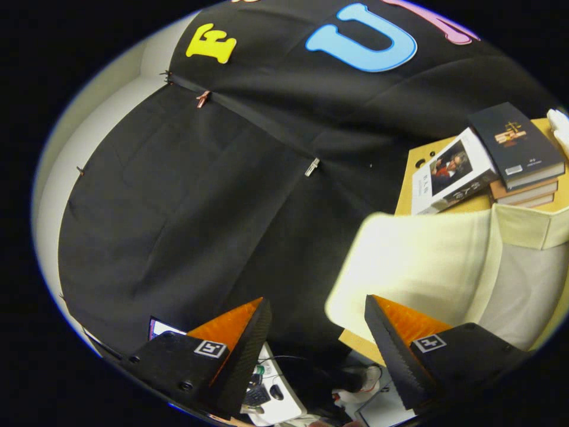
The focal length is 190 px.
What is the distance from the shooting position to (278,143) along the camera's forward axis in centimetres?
94.8

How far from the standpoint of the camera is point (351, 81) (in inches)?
20.99

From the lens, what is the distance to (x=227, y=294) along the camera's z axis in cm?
69.7

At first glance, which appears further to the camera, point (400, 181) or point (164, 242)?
point (400, 181)

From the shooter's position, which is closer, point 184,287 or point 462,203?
point 462,203

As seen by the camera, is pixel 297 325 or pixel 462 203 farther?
pixel 297 325

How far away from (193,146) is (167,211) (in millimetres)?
357

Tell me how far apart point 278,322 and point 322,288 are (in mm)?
280

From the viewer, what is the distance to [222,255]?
73.6 cm

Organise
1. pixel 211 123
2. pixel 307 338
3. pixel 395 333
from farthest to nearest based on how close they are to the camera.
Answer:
1. pixel 211 123
2. pixel 307 338
3. pixel 395 333

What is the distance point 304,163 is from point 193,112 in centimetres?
70.4

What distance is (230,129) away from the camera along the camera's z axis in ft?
2.873

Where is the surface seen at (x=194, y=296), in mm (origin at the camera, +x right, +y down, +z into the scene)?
(-371, 364, 647)

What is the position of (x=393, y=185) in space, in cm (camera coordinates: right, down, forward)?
(55.4, -17.1, 88.5)

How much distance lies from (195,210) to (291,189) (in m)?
0.448

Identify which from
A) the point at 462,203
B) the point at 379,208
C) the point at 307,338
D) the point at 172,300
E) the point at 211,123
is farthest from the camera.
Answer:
the point at 379,208

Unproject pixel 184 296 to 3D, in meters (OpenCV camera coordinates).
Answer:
(-0.416, 0.363, 0.632)

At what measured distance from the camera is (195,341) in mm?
68

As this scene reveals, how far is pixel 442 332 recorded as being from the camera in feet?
0.171

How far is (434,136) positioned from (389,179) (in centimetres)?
37.1

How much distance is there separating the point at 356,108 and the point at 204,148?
0.691m

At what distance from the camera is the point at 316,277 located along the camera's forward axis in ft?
2.781

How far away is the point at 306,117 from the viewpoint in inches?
31.70
